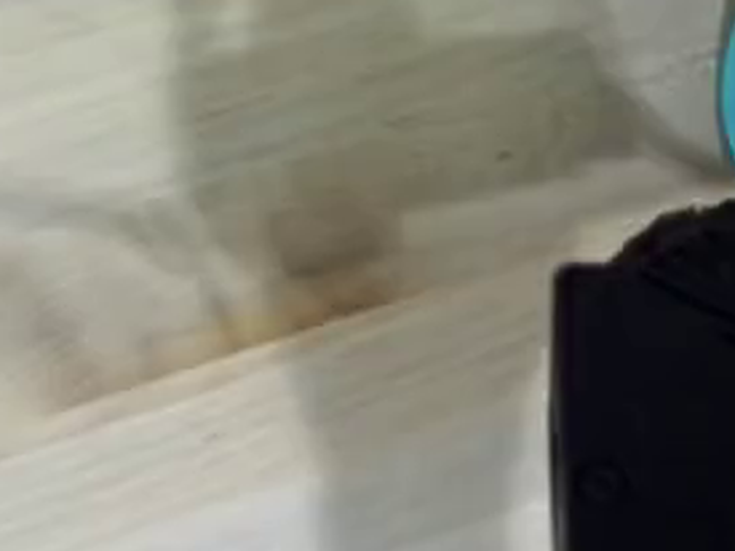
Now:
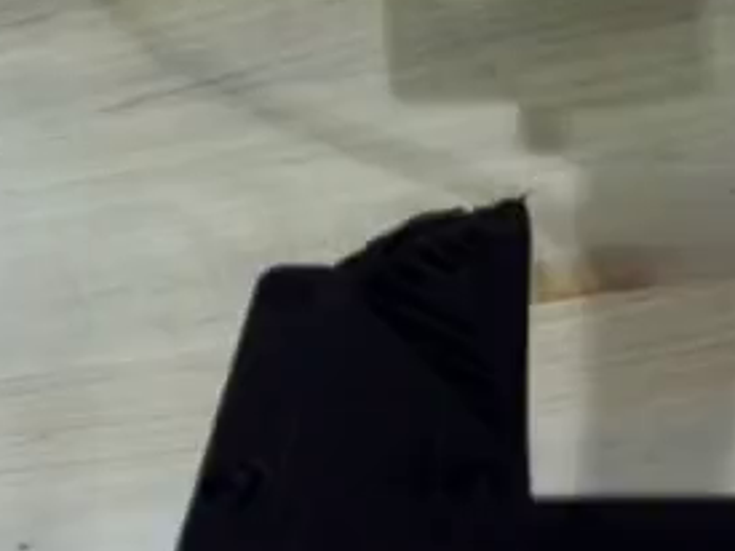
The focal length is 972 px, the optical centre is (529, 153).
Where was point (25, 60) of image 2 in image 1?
out of view
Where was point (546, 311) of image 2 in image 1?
[245, 361]
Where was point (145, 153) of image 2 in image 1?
out of view
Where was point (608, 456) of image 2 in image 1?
[352, 517]
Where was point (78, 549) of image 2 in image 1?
out of view
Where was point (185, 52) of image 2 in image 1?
out of view
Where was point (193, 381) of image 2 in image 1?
out of view
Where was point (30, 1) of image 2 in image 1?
out of view
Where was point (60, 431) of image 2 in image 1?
out of view
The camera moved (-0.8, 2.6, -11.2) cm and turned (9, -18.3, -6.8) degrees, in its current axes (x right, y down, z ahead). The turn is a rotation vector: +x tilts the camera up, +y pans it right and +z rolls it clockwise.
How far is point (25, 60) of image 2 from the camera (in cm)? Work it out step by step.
Same point in image 1: out of view, so can't triangulate
Estimated depth ≈ 29.9 cm
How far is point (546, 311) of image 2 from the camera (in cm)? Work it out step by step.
Same point in image 1: (245, 361)
Lens distortion: small
Without the rotation = (245, 361) rotated by (-9, 18.3, 6.8) degrees = (526, 498)
Shift in y = 498 - 311 = 187 px
Pixels from centre = 498 - 153 = 345 px
Depth = (focal length × move down - pixels from centre × move ahead) / shift = (972 × 2.6 - 345 × (-11.2)) / 187 = (2527.2 - (-3864)) / 187 = 6391.2 / 187 = 34.2 cm
